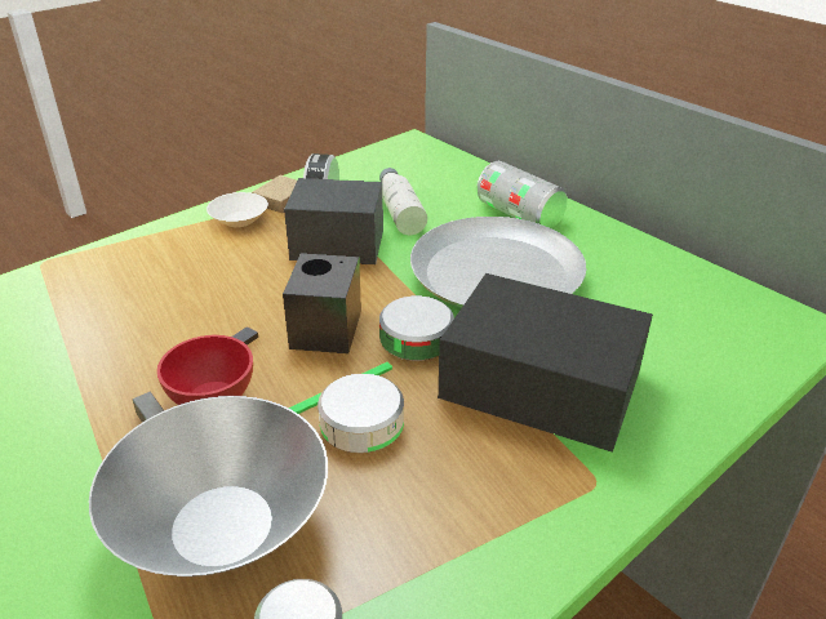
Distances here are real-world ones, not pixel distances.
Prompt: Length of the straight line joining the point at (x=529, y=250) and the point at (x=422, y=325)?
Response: 25.3 centimetres.

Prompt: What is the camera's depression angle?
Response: 36°.

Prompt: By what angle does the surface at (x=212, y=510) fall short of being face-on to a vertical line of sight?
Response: 0°.

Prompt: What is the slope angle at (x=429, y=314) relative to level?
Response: 0°.

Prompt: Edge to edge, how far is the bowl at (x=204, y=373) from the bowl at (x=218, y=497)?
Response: 2.9 centimetres.

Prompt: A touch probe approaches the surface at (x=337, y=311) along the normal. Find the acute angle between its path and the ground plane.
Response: 0°.

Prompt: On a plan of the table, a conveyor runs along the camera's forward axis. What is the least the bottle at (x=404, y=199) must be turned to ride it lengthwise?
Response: 15°.

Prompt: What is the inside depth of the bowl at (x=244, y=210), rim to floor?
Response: 2.1 centimetres.

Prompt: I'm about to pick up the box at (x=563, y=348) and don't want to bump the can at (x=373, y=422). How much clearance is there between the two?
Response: 4.4 centimetres.

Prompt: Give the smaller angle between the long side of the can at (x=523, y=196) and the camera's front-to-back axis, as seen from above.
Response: 42°.

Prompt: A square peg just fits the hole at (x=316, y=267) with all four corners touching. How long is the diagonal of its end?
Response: 3.5 centimetres.

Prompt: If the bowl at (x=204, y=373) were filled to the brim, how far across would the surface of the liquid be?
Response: 8.8 centimetres.

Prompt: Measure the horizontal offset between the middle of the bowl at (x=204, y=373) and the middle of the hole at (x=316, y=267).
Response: 17.1 centimetres.

